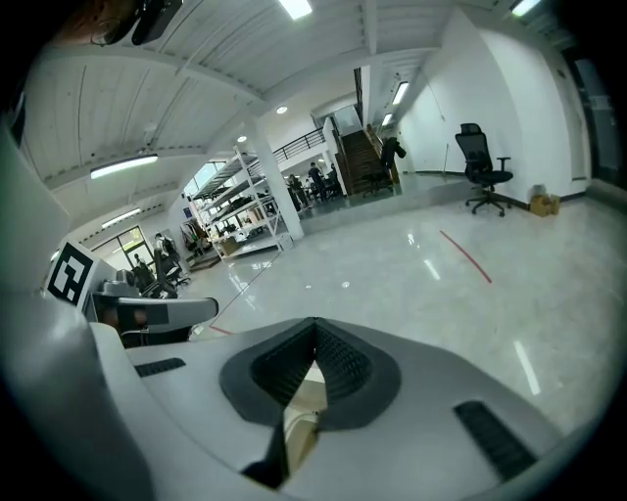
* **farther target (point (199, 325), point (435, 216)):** point (435, 216)
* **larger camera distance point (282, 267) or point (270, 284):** point (282, 267)
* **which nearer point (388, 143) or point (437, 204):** point (437, 204)
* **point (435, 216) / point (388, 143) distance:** 1.71 meters
